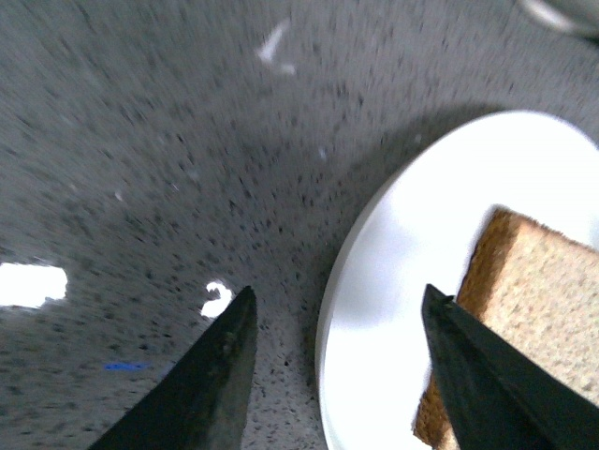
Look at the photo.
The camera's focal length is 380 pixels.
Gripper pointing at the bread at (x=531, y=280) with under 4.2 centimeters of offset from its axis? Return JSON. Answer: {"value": false}
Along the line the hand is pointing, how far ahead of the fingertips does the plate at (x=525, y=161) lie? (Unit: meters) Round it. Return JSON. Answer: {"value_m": 0.09}
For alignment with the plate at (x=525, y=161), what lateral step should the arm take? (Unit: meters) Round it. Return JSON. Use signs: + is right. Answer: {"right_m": 0.10}
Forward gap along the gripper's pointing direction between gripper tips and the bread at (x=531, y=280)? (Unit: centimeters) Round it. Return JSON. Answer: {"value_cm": 4}
